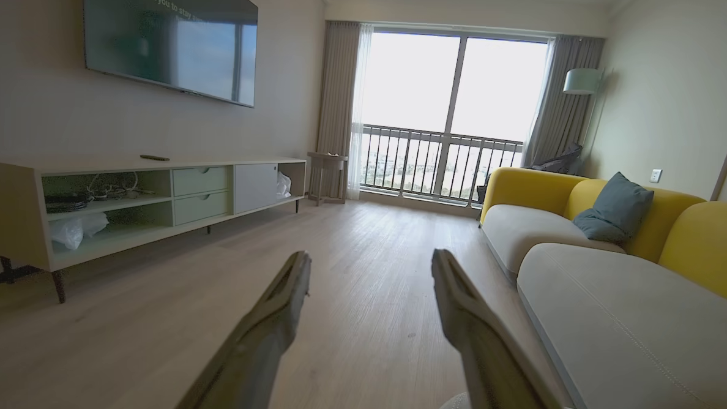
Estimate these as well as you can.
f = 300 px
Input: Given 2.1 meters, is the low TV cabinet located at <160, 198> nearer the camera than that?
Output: yep
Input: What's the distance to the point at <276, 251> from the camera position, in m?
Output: 1.81 meters
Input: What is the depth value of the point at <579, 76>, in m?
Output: 2.70 meters
